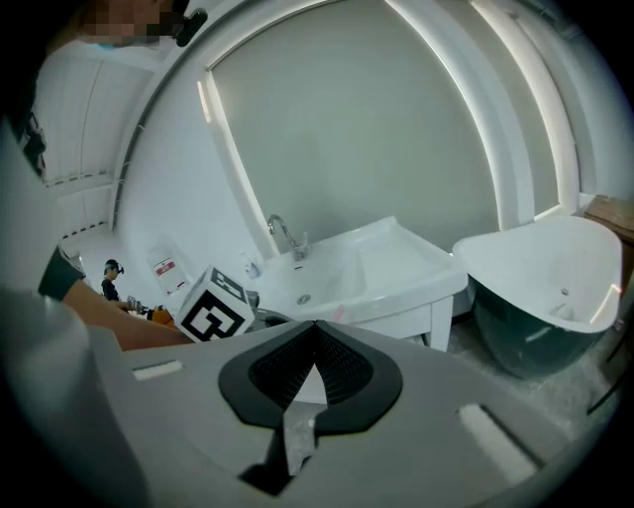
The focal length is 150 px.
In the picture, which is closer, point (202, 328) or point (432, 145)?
point (202, 328)

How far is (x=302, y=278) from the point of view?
0.71 m

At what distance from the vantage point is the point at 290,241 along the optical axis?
0.74 metres

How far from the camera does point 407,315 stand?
0.27m

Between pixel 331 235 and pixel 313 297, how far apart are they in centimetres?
40.7

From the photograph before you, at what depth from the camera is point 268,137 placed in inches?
30.60

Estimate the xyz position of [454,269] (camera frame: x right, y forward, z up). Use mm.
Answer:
(264, 232, -37)

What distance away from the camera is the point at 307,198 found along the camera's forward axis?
34.20 inches

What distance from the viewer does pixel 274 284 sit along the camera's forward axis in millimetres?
733

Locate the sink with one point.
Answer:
[346, 267]

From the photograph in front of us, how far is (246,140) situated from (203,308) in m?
1.11

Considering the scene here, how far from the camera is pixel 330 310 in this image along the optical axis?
0.981 feet

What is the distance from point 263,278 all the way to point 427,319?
744 millimetres

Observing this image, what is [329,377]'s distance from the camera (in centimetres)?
8.1

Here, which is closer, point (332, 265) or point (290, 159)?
point (332, 265)

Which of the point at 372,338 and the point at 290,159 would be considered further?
the point at 290,159

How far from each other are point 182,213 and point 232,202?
58.0 centimetres

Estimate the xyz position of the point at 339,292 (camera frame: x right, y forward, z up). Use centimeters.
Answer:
(9.1, 62.5, -17.8)
